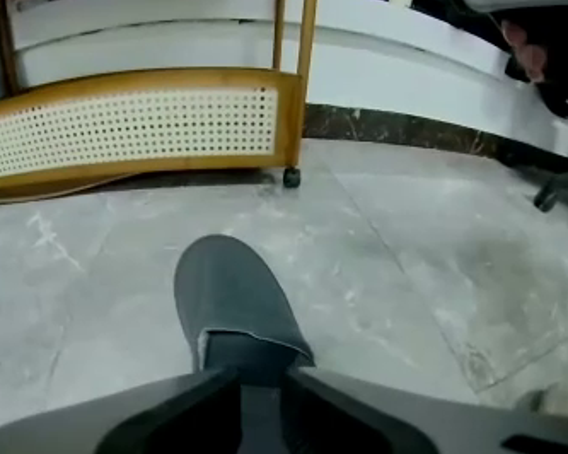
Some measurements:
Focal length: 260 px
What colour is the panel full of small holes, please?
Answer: The panel with small holes is cream.
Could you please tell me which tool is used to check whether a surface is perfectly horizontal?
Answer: A spirit level.
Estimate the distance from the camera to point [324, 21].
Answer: About 543 mm
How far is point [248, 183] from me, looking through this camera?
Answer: About 475 mm
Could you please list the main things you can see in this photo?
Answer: I can see a slipper, a wooden-framed piece of furniture with a perforated panel, a tiled floor, a white wall panel and the gripper's jaws.
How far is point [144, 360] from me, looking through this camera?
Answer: About 197 mm
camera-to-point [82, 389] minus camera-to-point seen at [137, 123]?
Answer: About -180 mm
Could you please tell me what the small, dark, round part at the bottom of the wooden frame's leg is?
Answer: A caster wheel.
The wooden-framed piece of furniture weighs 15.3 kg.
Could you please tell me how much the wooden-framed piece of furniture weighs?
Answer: The wooden-framed piece of furniture weighs 15.3 kg.
